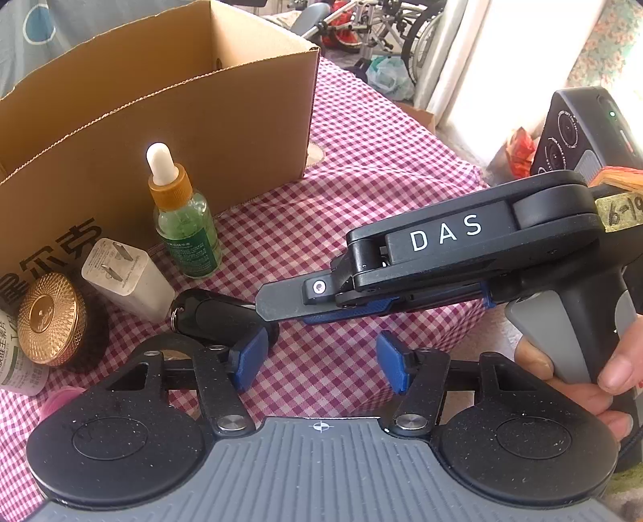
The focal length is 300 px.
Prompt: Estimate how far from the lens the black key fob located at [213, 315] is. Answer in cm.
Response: 15.4 cm.

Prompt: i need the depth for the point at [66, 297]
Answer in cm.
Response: 11.8 cm.

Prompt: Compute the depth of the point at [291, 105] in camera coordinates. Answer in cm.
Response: 15.8 cm.

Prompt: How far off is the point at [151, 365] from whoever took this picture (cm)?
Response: 8.1 cm.

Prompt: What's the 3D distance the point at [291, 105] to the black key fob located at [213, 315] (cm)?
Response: 12.8 cm.

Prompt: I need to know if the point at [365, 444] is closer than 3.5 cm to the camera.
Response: Nope.

